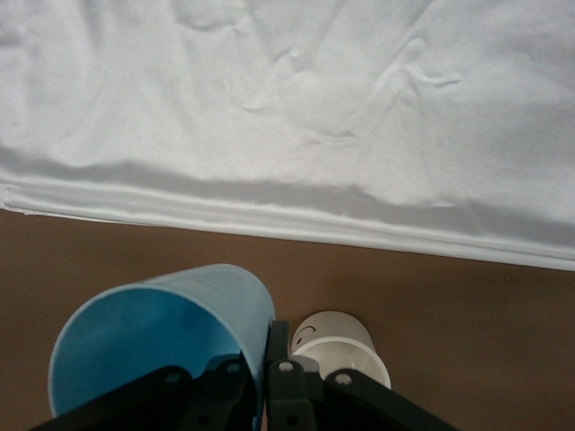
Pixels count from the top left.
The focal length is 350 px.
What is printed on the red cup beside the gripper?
No cup is red.
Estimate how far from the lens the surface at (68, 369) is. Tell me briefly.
The distance from the camera to the surface at (68, 369) is 12.6 centimetres.
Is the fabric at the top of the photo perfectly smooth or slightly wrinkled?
Slightly wrinkled
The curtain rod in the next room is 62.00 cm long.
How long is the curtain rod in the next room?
62.00 cm
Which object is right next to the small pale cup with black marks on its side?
A larger blue cup is next to it, on its left.
